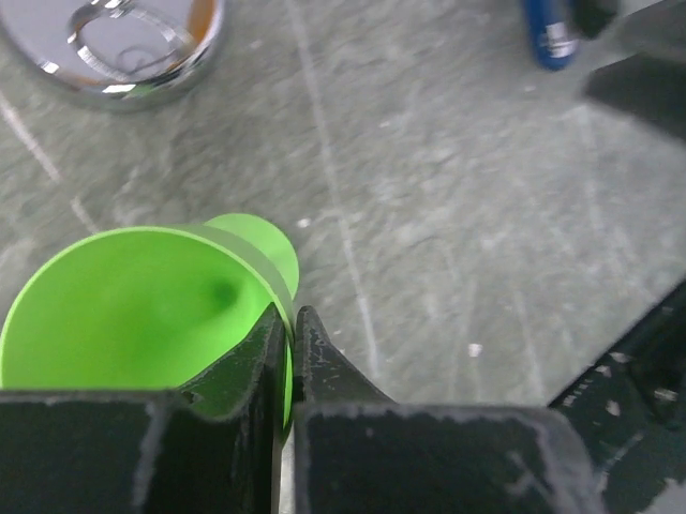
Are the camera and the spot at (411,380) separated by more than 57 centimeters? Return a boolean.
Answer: False
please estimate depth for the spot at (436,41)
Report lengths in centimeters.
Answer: About 36.6 centimeters.
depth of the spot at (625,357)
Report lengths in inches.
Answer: About 15.3 inches.
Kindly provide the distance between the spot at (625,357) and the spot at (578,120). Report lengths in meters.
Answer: About 0.200 meters.
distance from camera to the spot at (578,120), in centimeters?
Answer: About 39.9 centimeters.
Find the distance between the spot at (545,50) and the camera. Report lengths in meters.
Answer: About 0.387 meters.
